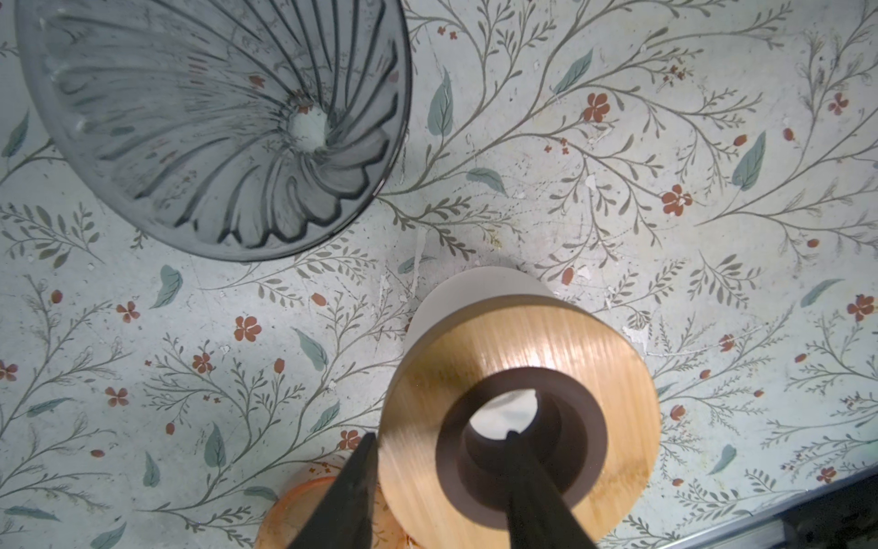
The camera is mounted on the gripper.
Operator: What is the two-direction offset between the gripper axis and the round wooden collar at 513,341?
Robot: Move 0.9 inches right and 1.1 inches up.
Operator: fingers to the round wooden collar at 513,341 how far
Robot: Estimated at 1.6 inches.
